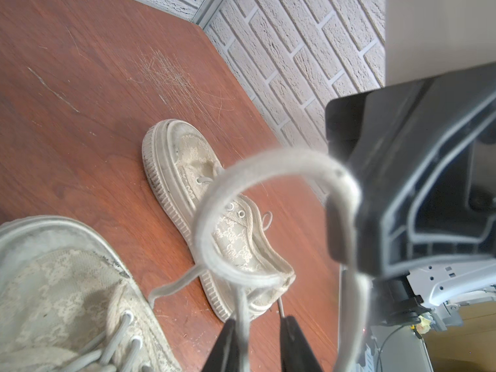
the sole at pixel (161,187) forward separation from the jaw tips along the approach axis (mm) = 161
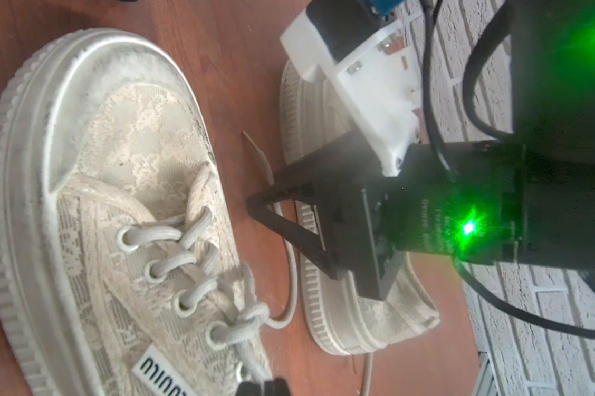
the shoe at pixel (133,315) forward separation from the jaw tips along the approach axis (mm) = 30
